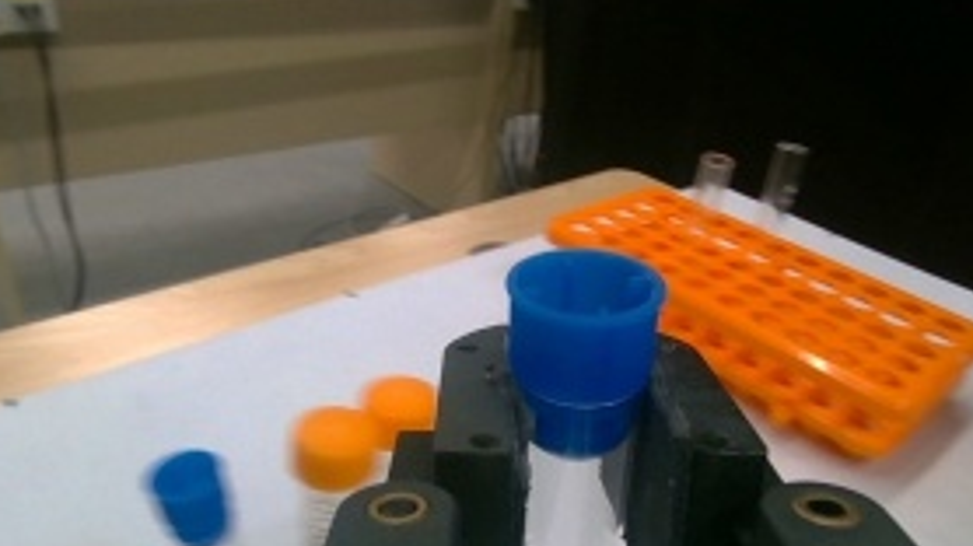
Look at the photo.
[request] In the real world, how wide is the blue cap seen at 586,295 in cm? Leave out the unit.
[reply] 1.8
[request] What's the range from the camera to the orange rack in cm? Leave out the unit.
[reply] 39.3
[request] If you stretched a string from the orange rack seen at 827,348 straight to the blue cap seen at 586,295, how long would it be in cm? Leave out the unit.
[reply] 32.3
